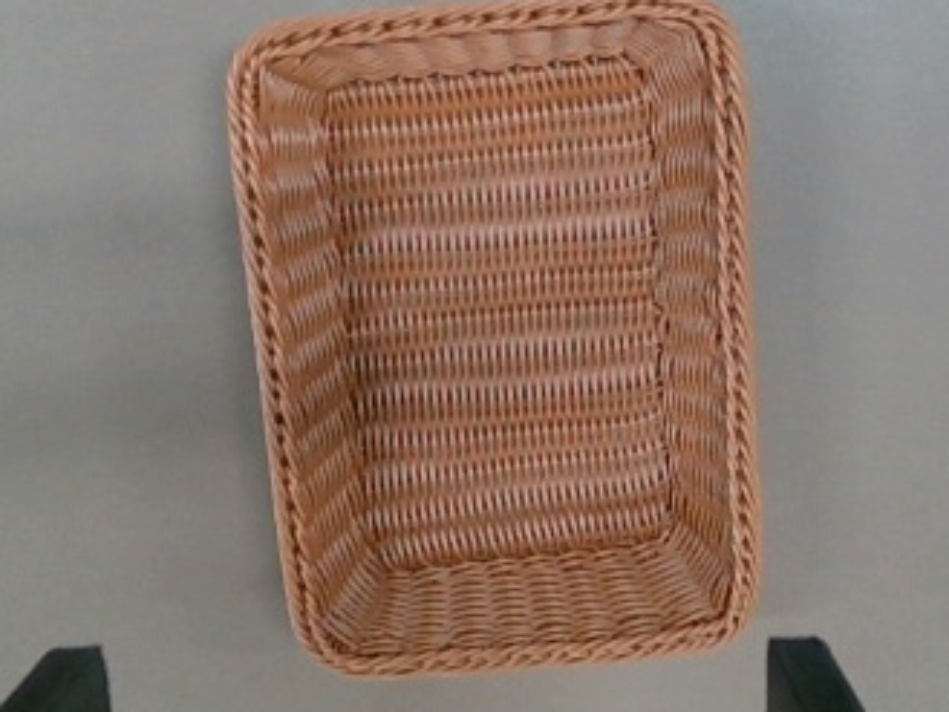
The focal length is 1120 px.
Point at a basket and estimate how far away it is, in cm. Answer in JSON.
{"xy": [491, 194], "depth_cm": 59.7}
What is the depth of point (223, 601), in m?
0.641
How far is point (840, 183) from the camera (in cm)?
59.7
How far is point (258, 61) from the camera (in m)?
0.546
